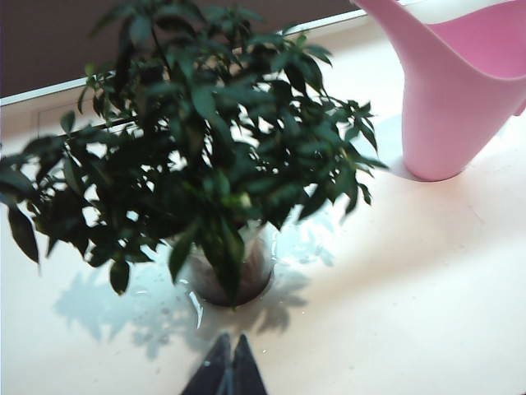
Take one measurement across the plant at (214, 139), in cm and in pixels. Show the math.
Actual size: about 18.4 cm
Opposite edges: (111, 284), (287, 38)
Apparent size = sqrt((287 - 111)^2 + (284 - 38)^2) = 302 px
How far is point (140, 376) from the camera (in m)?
0.394
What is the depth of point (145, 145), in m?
0.192
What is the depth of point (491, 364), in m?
0.382
